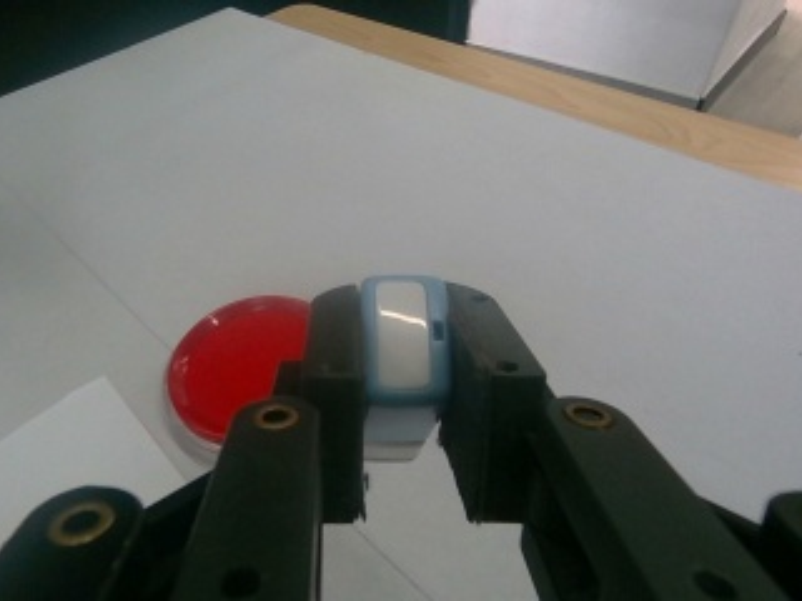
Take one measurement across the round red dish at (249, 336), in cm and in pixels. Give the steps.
Real span ≈ 7.0 cm
Edges: (179, 412), (293, 299)
Span in the image = sqrt((293 - 179)^2 + (412 - 299)^2) = 161 px
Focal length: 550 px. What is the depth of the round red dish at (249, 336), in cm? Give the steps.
Distance = focal length * real span / span in the image = 550 * 7.0 / 161 = 23.9 cm
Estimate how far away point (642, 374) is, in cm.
22.6
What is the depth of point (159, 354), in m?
0.25
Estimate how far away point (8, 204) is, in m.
0.35
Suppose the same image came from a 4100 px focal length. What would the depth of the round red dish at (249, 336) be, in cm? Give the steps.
Distance = focal length * real span / span in the image = 4100 * 7.0 / 161 = 178.3 cm
